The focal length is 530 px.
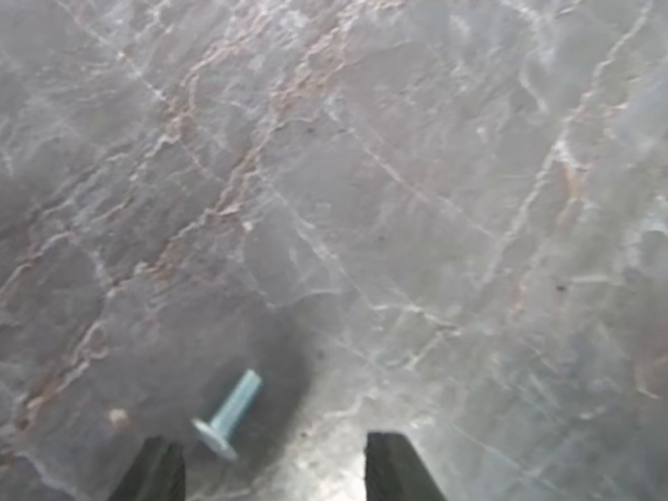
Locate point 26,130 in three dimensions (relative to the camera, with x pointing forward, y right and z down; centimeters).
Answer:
(10.0, -6.3, -2.3)

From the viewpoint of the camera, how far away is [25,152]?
0.10 meters

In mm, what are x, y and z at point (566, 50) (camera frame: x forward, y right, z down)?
(142, 60, -49)

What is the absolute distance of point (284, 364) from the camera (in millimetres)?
121

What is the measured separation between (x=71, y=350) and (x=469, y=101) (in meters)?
0.10

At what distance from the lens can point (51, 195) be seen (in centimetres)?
10.2

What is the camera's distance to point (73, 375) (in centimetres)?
10.6

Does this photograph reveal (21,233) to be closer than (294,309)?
Yes

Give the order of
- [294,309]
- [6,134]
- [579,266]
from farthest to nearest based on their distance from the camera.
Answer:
[579,266]
[294,309]
[6,134]

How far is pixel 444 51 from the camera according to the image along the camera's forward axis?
0.13 meters

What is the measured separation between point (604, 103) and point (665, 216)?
0.03 m

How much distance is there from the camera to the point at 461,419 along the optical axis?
5.37 inches

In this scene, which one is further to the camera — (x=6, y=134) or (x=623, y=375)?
(x=623, y=375)

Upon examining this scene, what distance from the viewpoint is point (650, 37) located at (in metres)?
0.15

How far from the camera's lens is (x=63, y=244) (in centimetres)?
10.4

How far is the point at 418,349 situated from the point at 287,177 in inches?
1.91

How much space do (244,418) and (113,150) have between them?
0.06 meters

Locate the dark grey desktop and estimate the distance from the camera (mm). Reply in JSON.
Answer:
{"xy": [241, 37], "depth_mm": 113}
